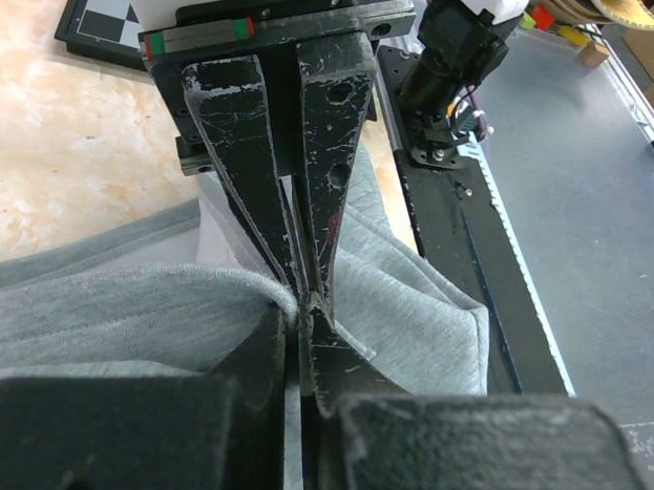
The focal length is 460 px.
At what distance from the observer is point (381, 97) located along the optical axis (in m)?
0.555

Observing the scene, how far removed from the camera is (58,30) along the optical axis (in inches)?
15.07

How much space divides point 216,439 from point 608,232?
66.9 cm

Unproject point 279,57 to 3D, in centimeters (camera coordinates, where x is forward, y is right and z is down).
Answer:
(12.3, -1.3, -5.2)

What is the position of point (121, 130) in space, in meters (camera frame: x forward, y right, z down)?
(0.377, -0.177, -0.098)

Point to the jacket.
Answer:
(107, 307)

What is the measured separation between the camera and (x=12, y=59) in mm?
368

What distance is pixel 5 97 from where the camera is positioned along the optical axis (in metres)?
0.348

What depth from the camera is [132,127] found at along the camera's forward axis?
1.262ft

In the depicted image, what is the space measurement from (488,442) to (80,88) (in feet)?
1.457

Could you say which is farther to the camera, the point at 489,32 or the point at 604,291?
the point at 604,291

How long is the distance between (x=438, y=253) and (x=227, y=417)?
1.424ft

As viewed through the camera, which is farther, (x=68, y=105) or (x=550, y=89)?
(x=550, y=89)

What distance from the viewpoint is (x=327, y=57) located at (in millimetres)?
121

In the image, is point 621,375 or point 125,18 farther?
point 621,375

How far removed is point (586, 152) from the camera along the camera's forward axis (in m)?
0.679

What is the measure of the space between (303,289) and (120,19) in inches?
15.17

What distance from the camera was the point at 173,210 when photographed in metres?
0.345
